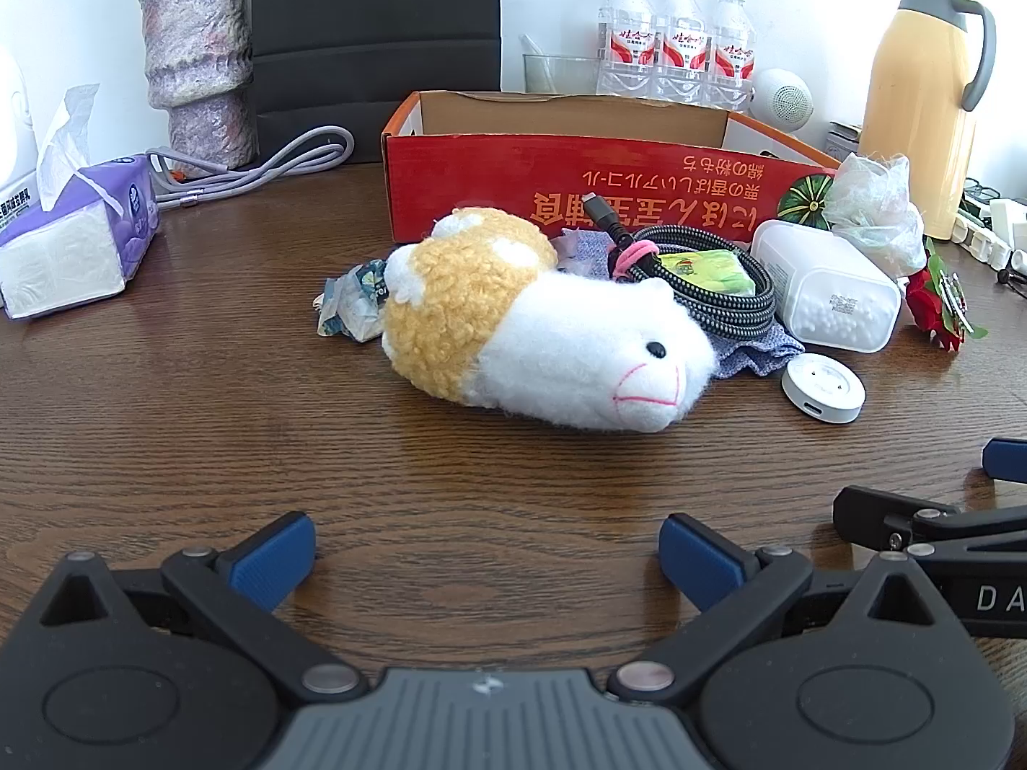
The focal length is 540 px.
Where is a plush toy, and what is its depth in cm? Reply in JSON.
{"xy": [485, 324], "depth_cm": 17.1}
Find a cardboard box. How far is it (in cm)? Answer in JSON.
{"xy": [521, 154], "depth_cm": 29.1}
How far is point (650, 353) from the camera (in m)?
0.163
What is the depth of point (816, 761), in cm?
3.9
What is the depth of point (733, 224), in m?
0.324
